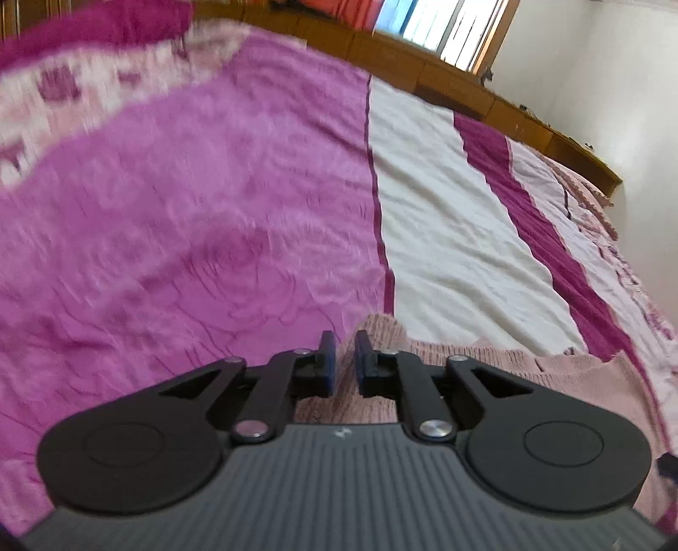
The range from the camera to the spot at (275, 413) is 6.5 cm.
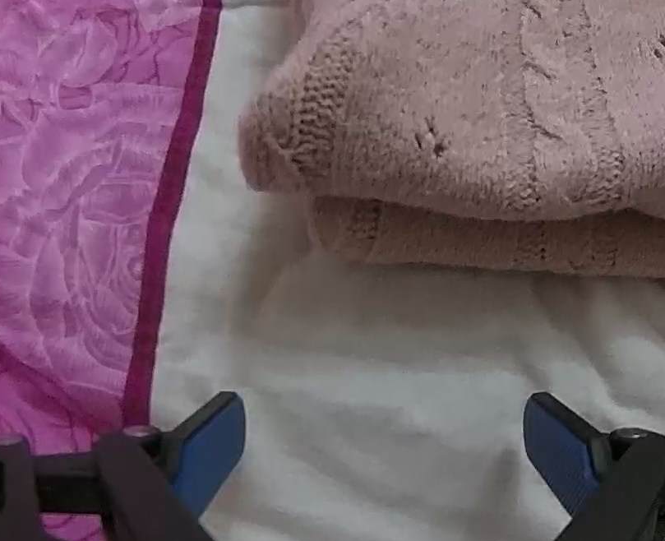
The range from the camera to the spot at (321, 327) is 17.2 cm.
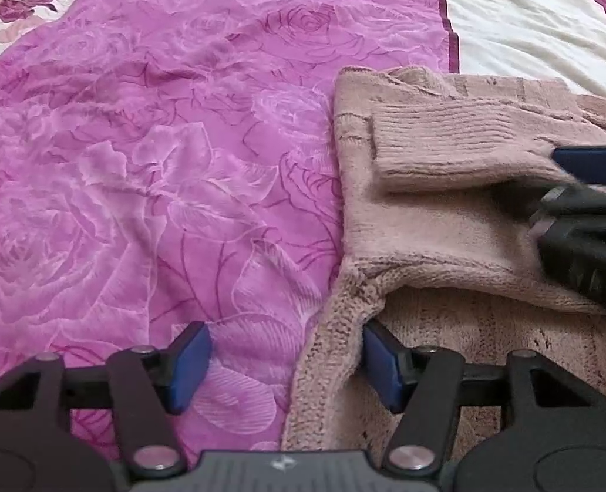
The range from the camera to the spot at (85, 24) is 35.2 cm.
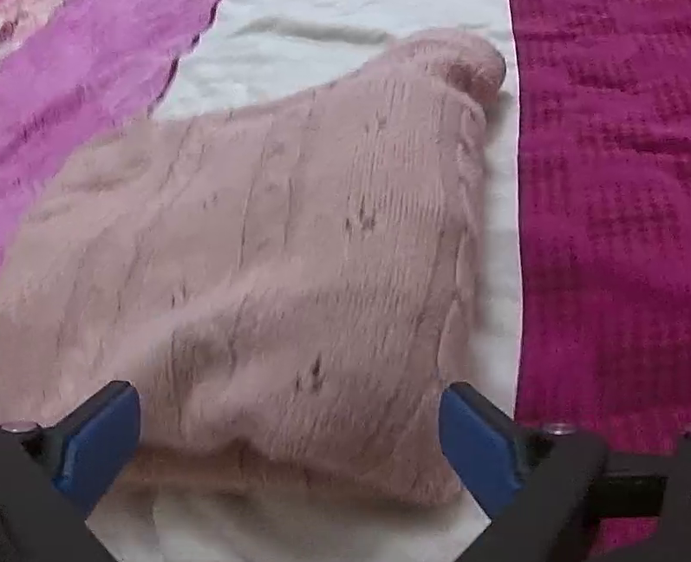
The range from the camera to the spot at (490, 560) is 6.4 cm.
